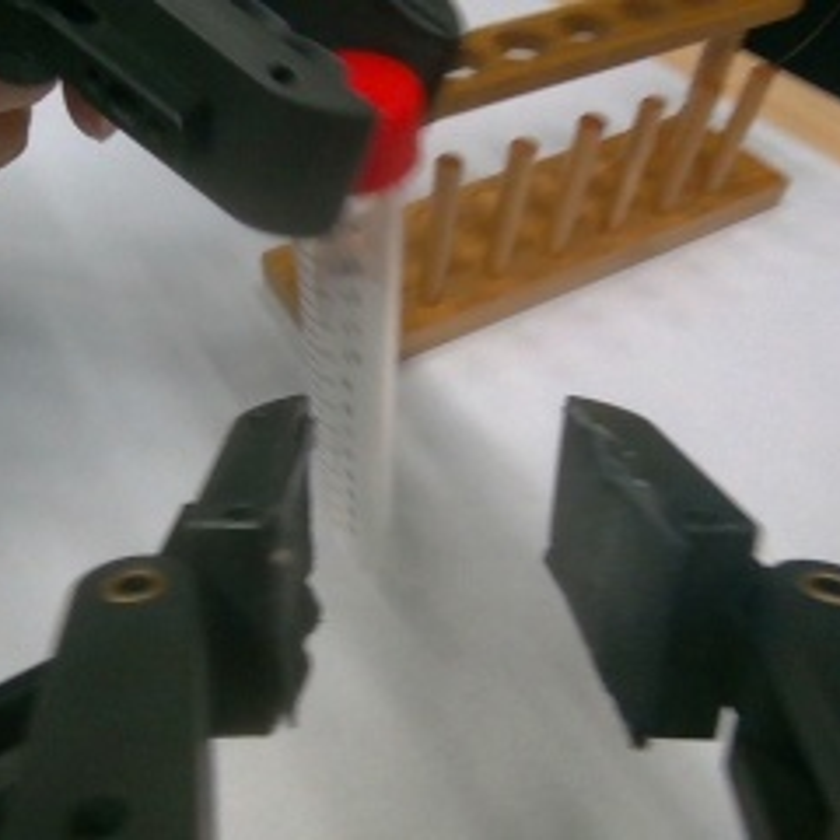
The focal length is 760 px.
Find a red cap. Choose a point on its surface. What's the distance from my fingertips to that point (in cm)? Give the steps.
Where the fingertips would meet: at (419, 463), depth ≈ 11.2 cm
Red cap: at (383, 78), depth ≈ 10.2 cm
Ahead = object depth - fingertip depth = 10.2 - 11.2 = -1.0 cm
Right of the fingertips ≈ -0.6 cm
Down from the fingertips ≈ -5.2 cm
Straight-line distance = sqrt(ahead^2 + right^2 + down^2) = sqrt((-1.0)^2 + (-0.6)^2 + (-5.2)^2) = 5.3 cm
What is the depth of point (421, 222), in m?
0.321
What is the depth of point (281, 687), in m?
0.081
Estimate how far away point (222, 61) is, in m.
0.086
